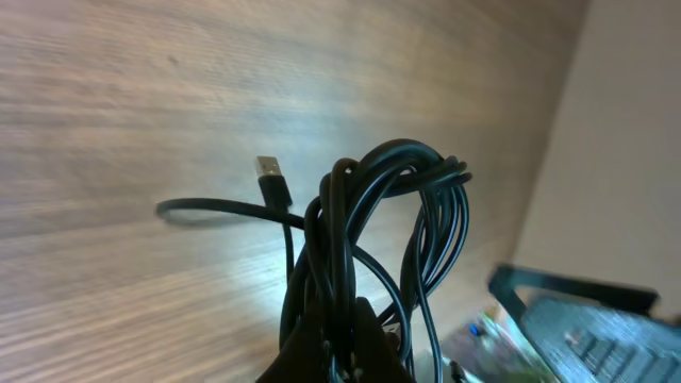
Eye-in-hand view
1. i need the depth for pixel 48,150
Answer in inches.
7.6 in, roughly.
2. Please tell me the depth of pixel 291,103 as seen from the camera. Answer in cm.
Pixel 291,103 sits about 28.4 cm away.
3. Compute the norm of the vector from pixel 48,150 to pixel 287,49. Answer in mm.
About 169 mm.
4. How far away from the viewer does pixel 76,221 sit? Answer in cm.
Depth: 21.1 cm.
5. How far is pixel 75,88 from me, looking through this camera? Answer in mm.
That's 191 mm.
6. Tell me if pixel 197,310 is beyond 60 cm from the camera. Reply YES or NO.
NO
